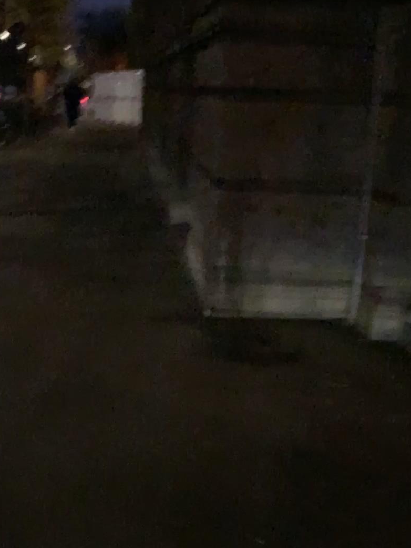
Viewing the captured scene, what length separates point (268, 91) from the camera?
4.82 m

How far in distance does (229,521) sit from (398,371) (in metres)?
1.75

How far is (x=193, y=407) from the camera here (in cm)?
354

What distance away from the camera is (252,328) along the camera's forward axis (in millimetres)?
4705

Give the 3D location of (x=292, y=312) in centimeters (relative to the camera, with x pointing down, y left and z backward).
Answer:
(23, -51, -497)

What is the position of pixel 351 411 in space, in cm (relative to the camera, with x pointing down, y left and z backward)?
(58, -61, -359)

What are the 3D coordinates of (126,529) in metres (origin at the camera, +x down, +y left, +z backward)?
(0.77, 0.24, -2.54)

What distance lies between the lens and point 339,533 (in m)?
2.59

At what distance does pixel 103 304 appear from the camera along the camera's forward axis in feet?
16.2

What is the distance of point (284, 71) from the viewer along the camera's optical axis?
4789mm

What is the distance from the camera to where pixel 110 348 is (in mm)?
4203

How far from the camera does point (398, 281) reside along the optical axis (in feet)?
15.3

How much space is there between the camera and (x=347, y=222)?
4.90 m
